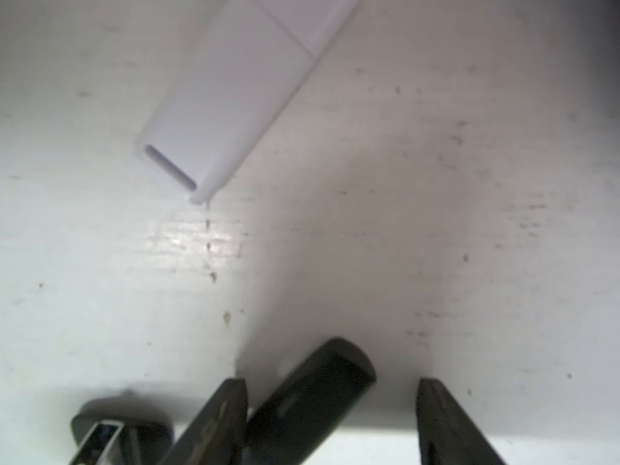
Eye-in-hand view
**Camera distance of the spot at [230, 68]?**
about 7 cm

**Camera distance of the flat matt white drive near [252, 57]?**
about 7 cm

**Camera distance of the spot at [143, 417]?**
about 11 cm

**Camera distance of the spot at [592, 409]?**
about 11 cm

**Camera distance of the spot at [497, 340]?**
about 10 cm

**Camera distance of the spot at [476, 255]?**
about 9 cm

